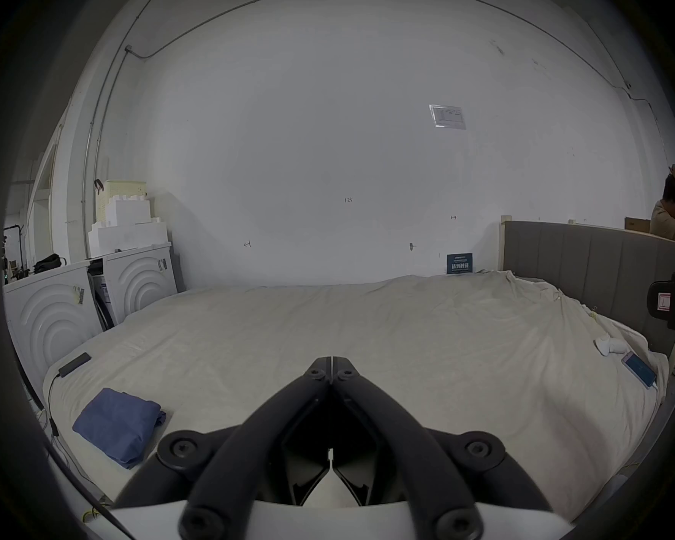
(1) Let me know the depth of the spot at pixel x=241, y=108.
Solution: 1.07 m
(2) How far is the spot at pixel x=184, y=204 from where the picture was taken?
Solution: 1.24 m
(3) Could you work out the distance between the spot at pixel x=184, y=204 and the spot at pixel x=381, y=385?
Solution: 1.62 m
